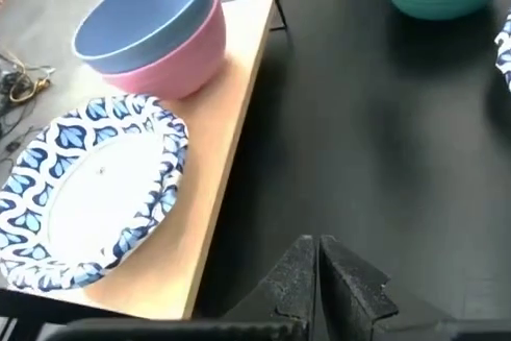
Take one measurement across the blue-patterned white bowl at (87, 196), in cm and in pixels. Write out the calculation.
True span ≈ 17.5 cm
Edges: (3, 274), (166, 111)
Span in the image = sqrt((166 - 3)^2 + (274 - 111)^2) = 231 px
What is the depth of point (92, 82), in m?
2.226
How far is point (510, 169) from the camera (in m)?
0.275
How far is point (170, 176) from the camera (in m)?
0.255
